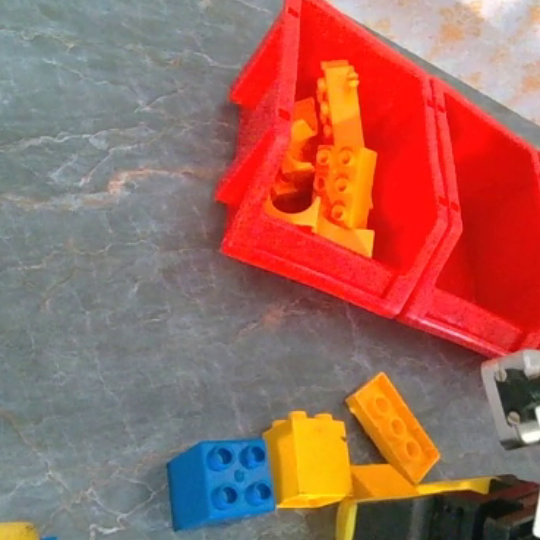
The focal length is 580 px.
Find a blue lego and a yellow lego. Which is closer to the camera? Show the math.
Blue lego: pixel (218, 480), depth ≈ 23.8 cm
Yellow lego: pixel (376, 404), depth ≈ 34.6 cm
Depths: 23.8 < 34.6
Closer: blue lego
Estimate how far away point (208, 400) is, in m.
0.293
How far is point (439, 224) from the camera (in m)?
0.340
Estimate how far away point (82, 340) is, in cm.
26.8
